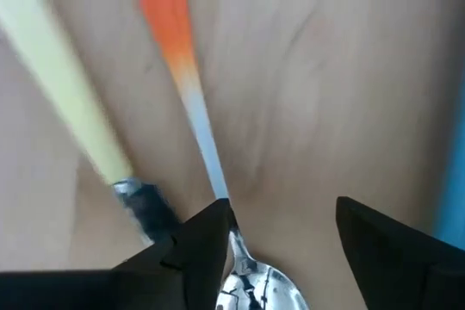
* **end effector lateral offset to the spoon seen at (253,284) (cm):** left 1.0
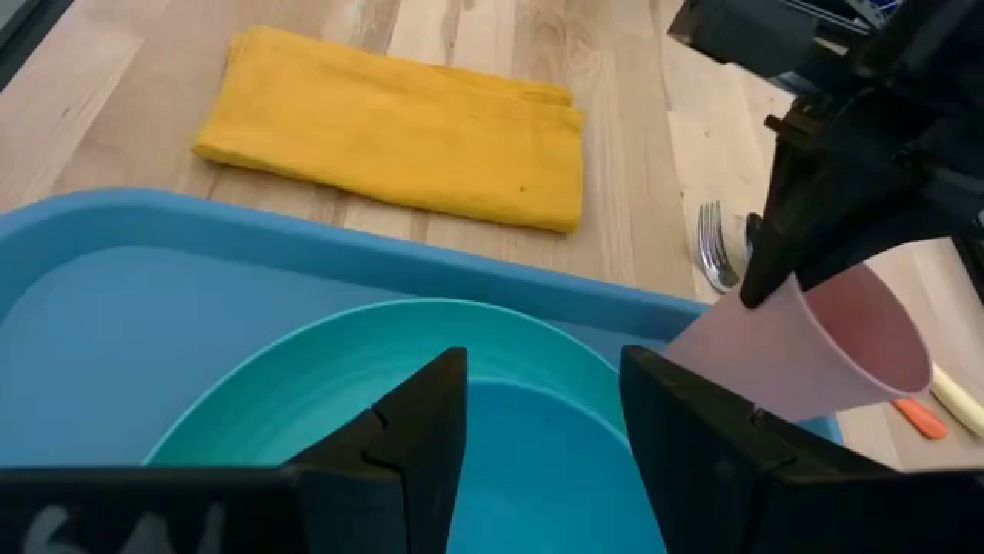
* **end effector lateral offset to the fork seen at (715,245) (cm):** right 15.0
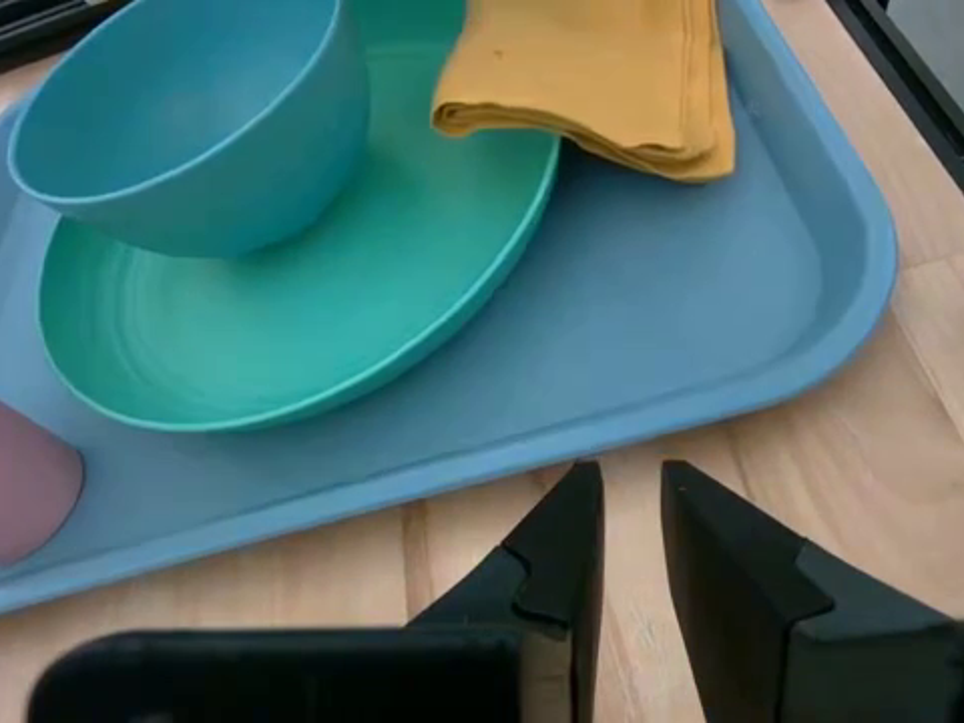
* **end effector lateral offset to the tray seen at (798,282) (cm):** right 7.6
